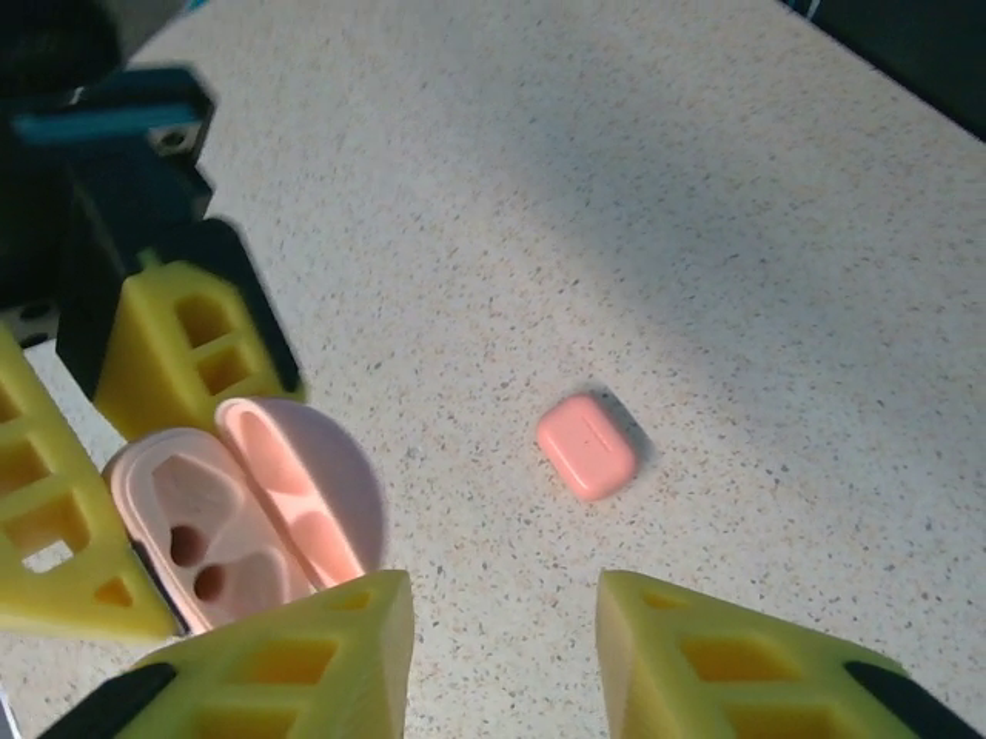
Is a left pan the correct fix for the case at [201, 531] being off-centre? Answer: yes
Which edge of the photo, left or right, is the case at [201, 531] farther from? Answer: right
